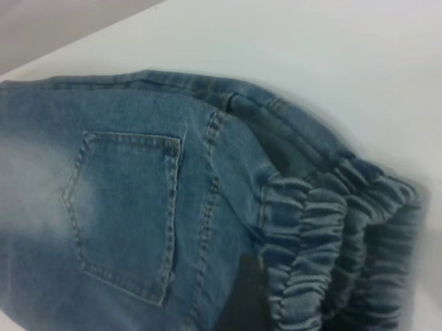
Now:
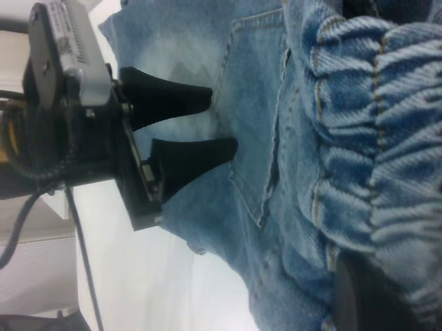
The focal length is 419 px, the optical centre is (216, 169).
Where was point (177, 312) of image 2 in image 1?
out of view
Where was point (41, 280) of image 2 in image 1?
out of view
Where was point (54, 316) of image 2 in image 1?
out of view
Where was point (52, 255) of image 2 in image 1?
out of view
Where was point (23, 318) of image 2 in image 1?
out of view
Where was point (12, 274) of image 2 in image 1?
out of view
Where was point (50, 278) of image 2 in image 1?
out of view
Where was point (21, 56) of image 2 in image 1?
out of view
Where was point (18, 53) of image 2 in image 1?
out of view
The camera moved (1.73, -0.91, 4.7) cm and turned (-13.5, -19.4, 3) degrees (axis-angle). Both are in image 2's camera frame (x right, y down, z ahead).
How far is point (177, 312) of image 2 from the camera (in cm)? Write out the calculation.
Same point in image 1: out of view, so can't triangulate
Estimated depth ≈ 49.5 cm
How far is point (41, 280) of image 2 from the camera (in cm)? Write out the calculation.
Same point in image 1: out of view, so can't triangulate
Estimated depth ≈ 334.8 cm
